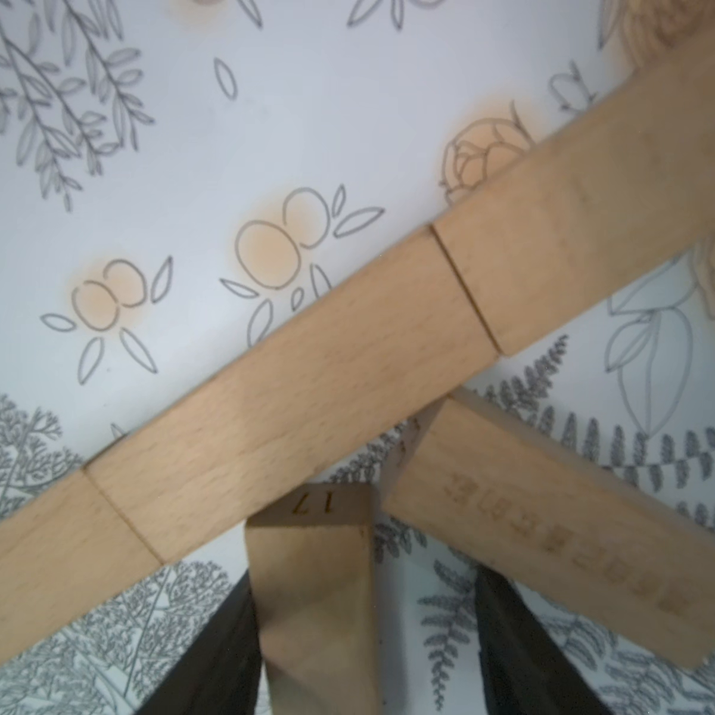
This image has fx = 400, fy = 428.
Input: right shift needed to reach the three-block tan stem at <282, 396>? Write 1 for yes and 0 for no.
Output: 0
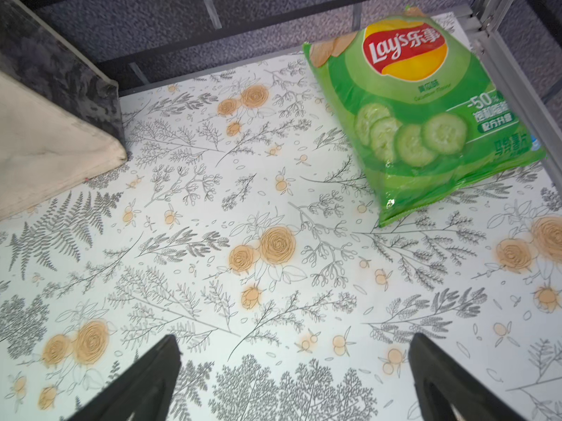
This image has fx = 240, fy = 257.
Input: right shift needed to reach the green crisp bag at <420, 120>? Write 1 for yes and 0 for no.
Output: 1
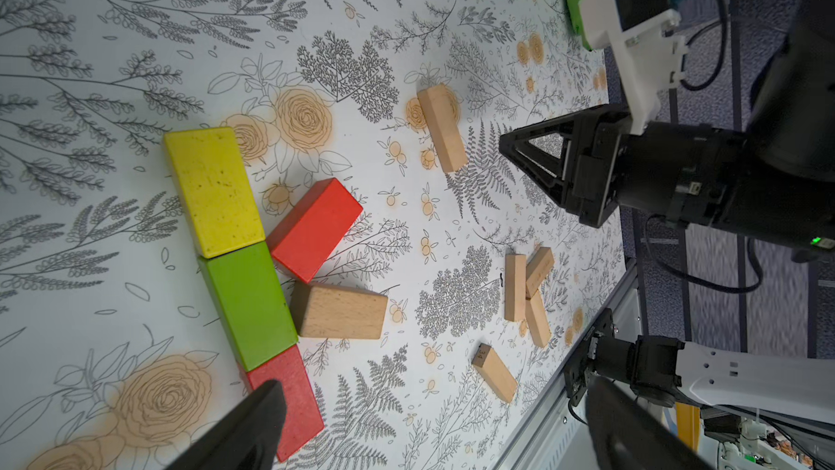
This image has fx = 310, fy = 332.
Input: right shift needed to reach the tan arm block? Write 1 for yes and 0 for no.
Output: 0
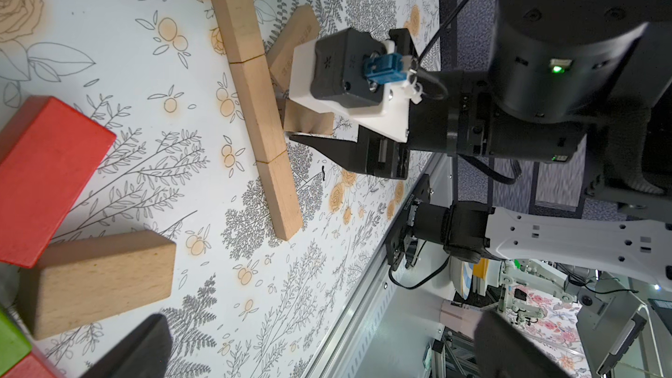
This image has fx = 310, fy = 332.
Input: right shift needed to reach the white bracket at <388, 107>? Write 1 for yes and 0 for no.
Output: 1
